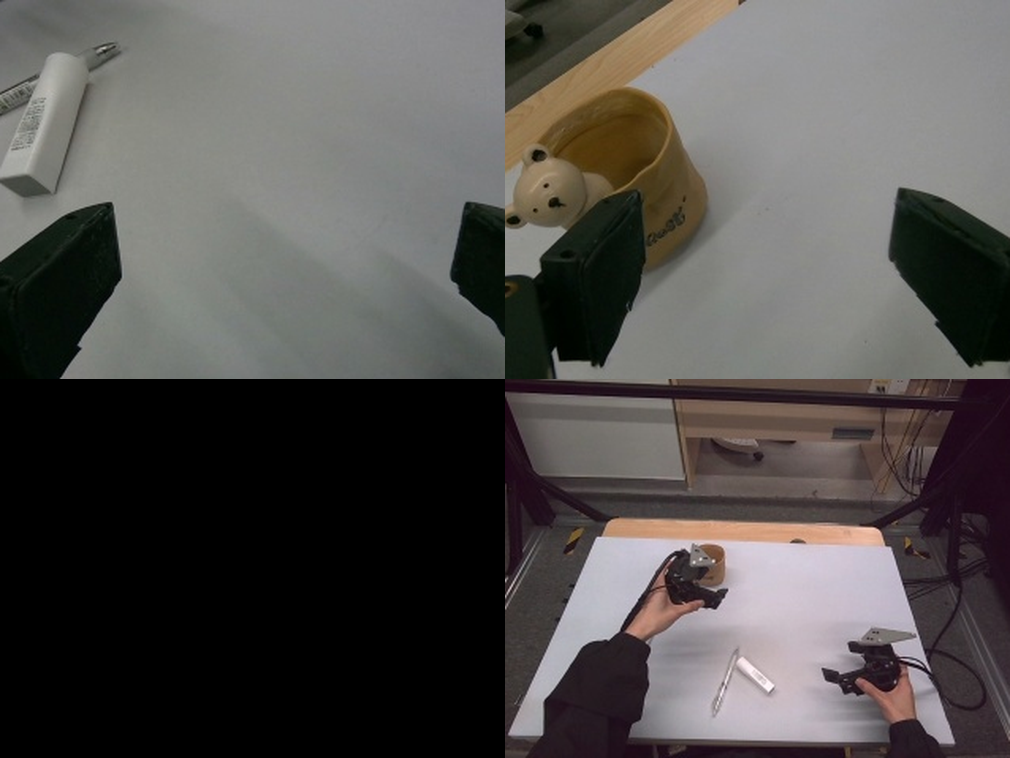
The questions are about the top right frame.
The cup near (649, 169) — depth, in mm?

roughly 154 mm

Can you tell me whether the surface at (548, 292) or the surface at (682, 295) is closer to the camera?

the surface at (548, 292)

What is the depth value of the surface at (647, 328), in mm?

roughly 193 mm

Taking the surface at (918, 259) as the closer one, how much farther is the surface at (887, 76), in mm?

roughly 180 mm

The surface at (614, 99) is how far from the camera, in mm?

roughly 183 mm

